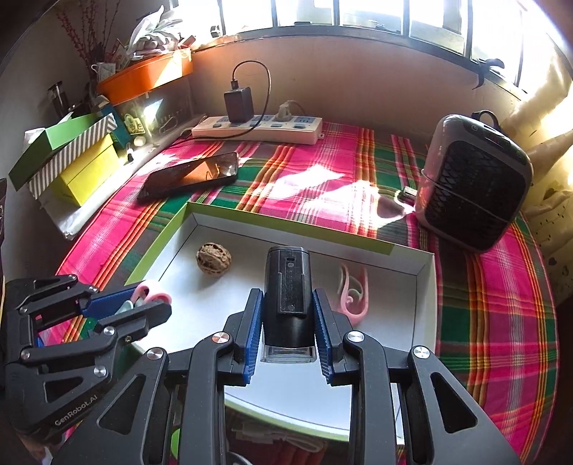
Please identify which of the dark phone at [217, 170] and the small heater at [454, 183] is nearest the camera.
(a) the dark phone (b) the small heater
(b)
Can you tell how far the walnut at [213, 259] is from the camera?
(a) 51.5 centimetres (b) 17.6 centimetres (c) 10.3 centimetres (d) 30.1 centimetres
(b)
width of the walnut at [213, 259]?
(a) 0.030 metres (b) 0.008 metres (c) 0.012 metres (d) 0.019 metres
(a)
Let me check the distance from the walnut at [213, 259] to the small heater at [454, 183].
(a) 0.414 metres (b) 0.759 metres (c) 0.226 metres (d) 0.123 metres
(c)
